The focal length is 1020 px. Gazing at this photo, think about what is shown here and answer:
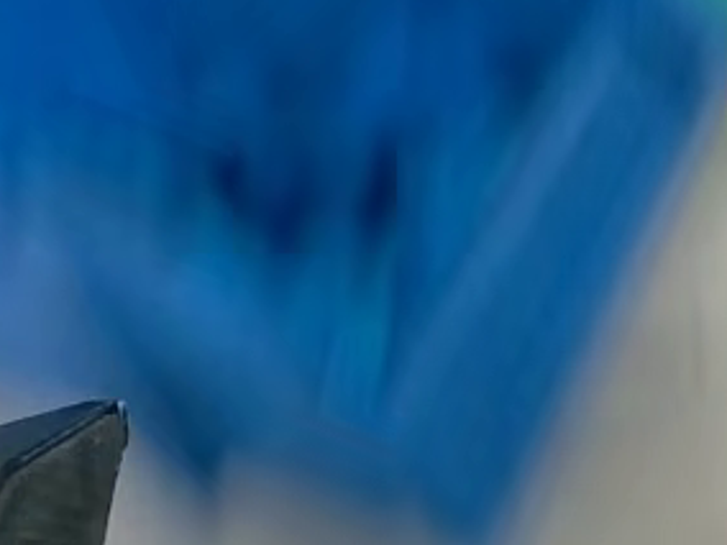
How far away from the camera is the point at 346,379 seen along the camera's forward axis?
0.13 meters

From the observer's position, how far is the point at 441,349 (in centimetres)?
13.1

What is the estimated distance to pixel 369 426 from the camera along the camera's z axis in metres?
0.13

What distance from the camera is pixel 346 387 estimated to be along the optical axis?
127mm
